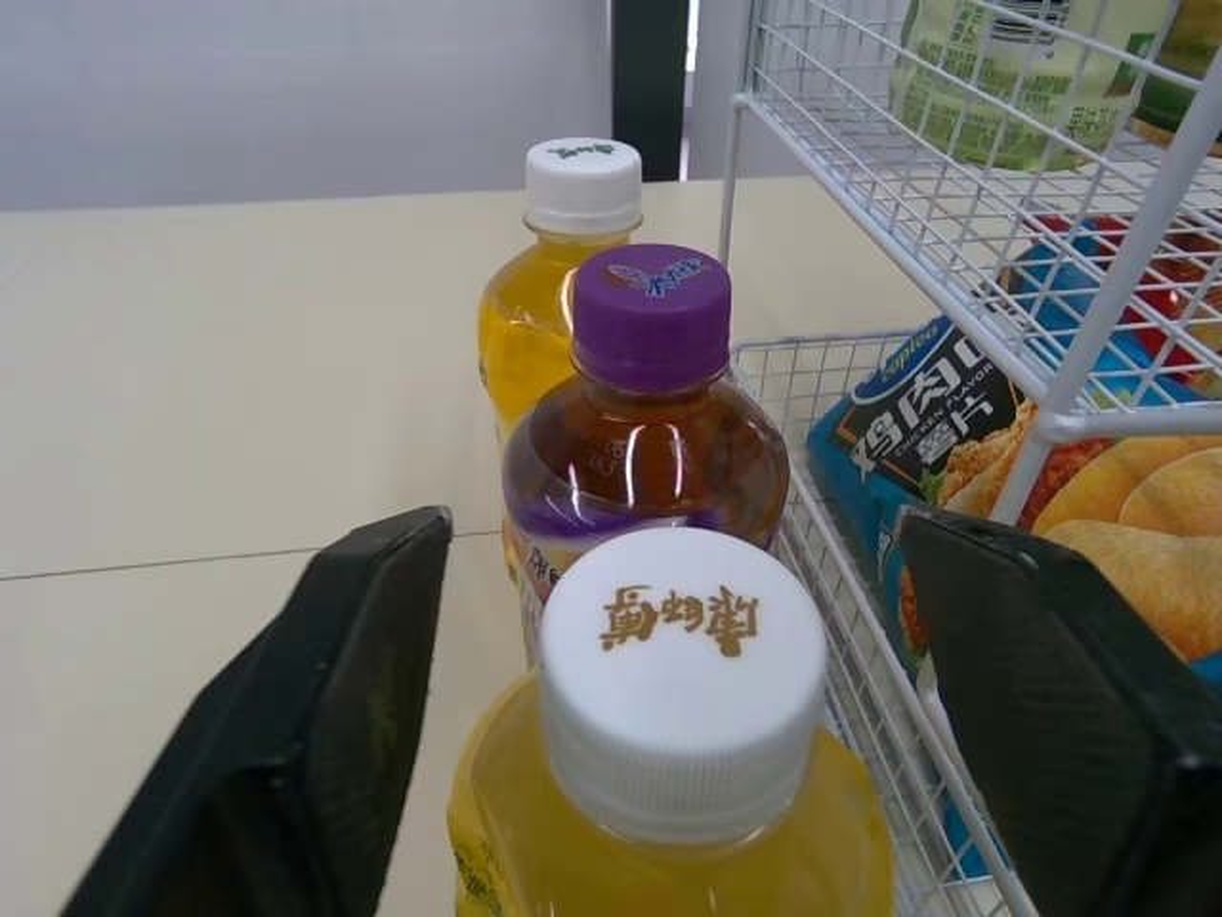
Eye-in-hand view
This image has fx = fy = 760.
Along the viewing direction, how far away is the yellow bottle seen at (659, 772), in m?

Close to 0.068 metres.

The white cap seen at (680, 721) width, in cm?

Best guess: 2.7 centimetres.

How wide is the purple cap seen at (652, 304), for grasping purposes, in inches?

Best guess: 1.1 inches.

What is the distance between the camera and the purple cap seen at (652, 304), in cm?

I'd say 13.1 centimetres.

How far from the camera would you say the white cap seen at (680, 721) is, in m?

Maybe 0.068 metres.

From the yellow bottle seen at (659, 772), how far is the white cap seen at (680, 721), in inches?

Close to 0.2 inches.

